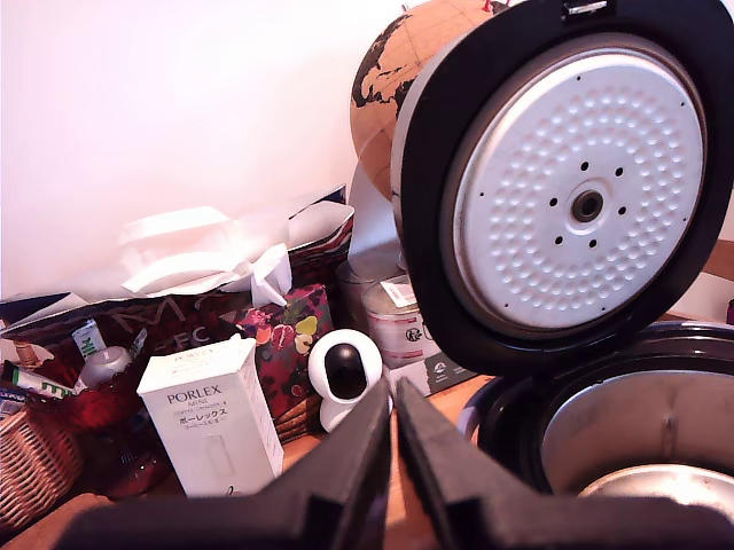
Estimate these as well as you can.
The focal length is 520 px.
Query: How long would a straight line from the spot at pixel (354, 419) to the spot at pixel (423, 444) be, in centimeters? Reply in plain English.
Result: The vector from the spot at pixel (354, 419) to the spot at pixel (423, 444) has a length of 1.7cm.
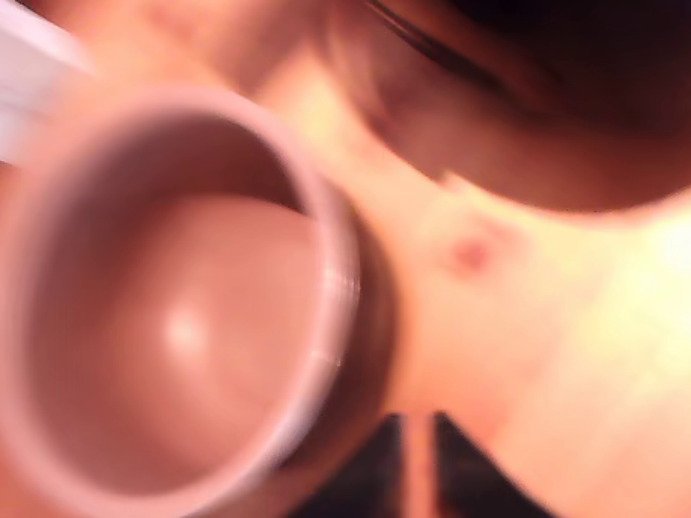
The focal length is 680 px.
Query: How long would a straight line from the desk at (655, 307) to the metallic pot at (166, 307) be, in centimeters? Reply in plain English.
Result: The vector from the desk at (655, 307) to the metallic pot at (166, 307) has a length of 25.3cm.
